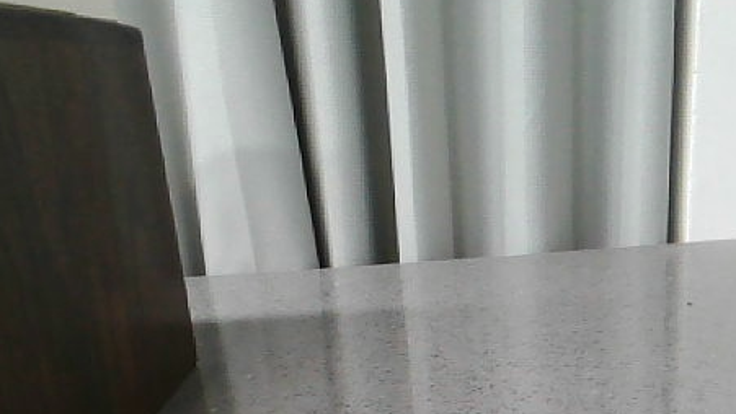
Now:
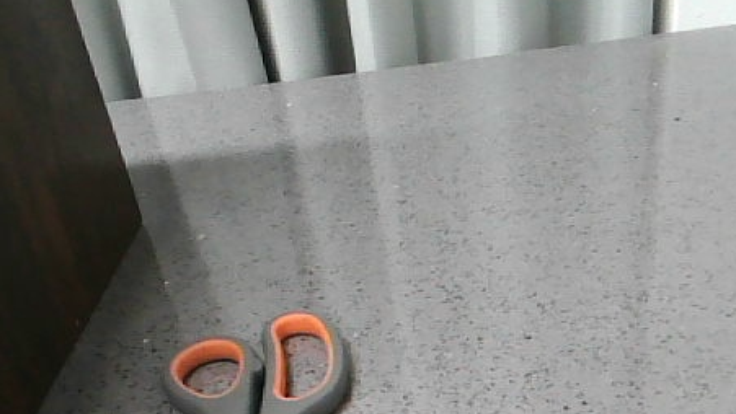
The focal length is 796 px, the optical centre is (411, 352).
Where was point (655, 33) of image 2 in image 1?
[669, 242]
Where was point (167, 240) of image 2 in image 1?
[217, 378]
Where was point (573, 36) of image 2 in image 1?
[595, 243]
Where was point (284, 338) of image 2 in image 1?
out of view
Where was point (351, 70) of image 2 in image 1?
[395, 261]
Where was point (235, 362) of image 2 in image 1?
out of view
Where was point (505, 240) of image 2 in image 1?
[528, 387]
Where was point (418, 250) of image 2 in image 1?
[448, 392]
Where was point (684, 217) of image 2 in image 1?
[696, 375]
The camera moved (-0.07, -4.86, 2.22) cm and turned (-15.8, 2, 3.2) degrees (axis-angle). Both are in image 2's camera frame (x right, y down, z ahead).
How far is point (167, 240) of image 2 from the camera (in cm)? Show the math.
Same point in image 1: (217, 378)
Lens distortion: small
With the camera's turn undone = (217, 378) rotated by (15.8, -2, -3.2) degrees = (177, 166)
Shift in y = 166 - 240 = -74 px
Pixels from centre = 166 - 352 = -186 px
Depth = (focal length * move down - pixels from centre * move ahead) / shift = (796 * (-4.86) - (-186) * 2.22) / (-74) = (-3868.56 - (-412.92)) / (-74) = -3455.64 / (-74) = 46.7 cm
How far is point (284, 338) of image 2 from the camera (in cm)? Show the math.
Same point in image 1: out of view, so can't triangulate
Depth by eye ≈ 36.2 cm
